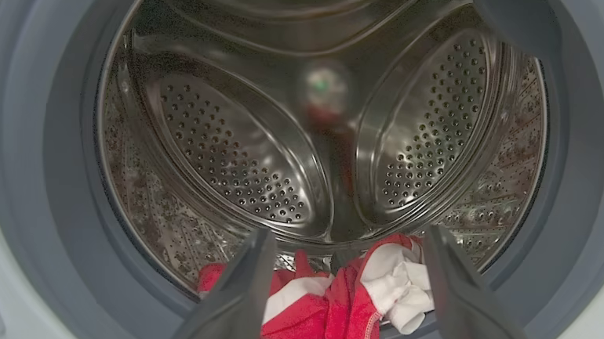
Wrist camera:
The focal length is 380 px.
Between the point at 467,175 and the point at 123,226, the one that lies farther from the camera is the point at 467,175.
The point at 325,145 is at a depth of 52.1 centimetres.
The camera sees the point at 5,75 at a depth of 16.3 centimetres.
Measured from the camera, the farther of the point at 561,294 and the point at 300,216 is the point at 300,216.
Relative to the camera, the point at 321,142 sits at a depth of 51.9 centimetres.
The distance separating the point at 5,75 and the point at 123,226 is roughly 13.9 centimetres.
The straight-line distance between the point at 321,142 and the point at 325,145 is 0.8 centimetres.
